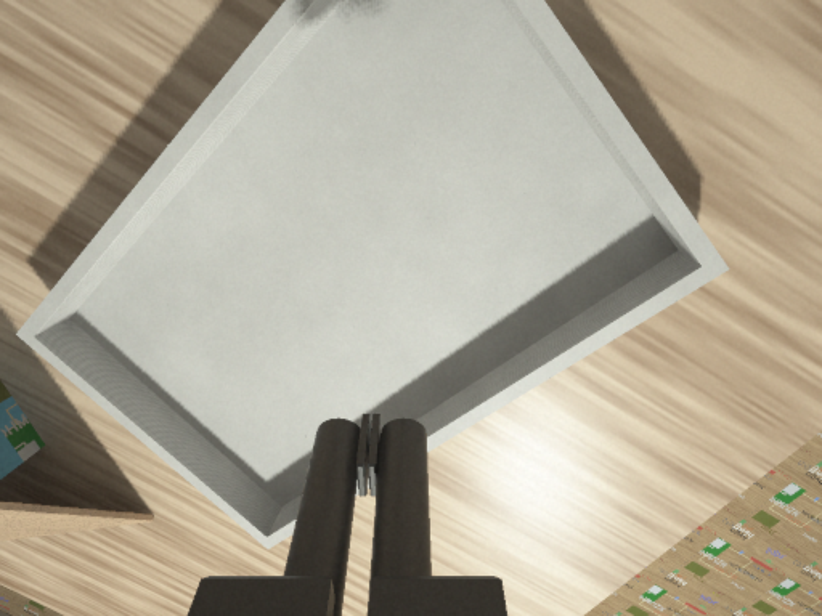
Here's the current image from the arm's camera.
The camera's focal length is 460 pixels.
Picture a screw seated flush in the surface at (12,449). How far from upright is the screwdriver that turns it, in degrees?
90
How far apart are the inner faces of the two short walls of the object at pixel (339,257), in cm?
25
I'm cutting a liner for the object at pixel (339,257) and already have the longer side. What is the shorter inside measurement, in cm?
16
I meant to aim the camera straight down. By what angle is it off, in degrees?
24
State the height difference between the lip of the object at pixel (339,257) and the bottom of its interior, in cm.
2
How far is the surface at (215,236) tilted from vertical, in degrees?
90
